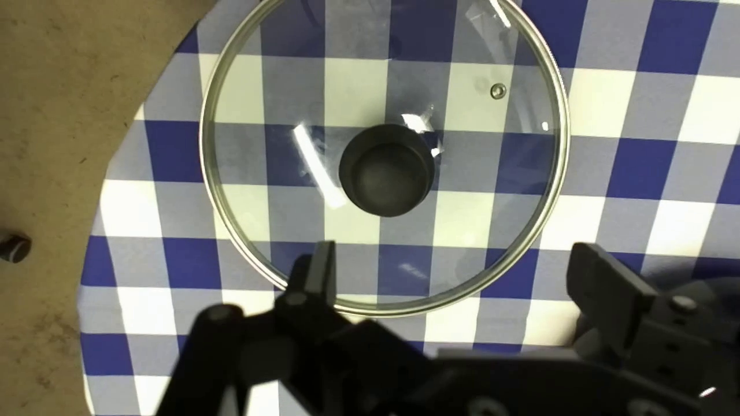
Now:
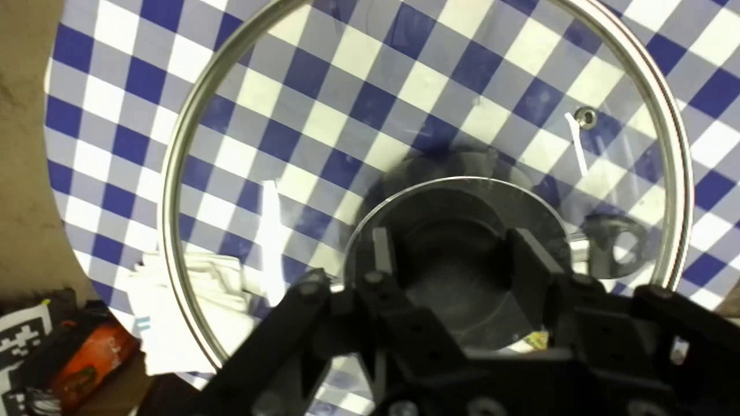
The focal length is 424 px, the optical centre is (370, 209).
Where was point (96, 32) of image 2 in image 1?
[127, 327]
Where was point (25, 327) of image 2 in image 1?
out of view
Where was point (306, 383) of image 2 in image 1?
on the gripper
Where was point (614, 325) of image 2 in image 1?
on the gripper
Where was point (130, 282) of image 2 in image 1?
out of view
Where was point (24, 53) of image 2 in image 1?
[74, 288]
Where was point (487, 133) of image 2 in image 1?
[686, 243]
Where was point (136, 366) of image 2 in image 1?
out of view
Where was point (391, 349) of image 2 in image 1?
on the gripper
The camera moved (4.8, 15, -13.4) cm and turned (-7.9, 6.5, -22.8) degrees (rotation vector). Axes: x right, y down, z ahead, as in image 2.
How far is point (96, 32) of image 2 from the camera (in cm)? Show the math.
Same point in image 1: (127, 327)
Lens distortion: small
Corrected for the turn = (127, 327) rotated by (7.9, -6.5, 22.8) degrees = (45, 155)
Parallax in y = 155 - 32 = 123 px
Pixels from centre = 155 - 209 = -54 px
Depth = (focal length × move down - pixels from centre × move ahead) / parallax = (424 × 15 - (-54) × (-13.4)) / 123 = (6360 - 723.6) / 123 = 5636.4 / 123 = 45.8 cm
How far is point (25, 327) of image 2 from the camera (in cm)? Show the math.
Same point in image 1: out of view, so can't triangulate
Estimated depth ≈ 151.2 cm
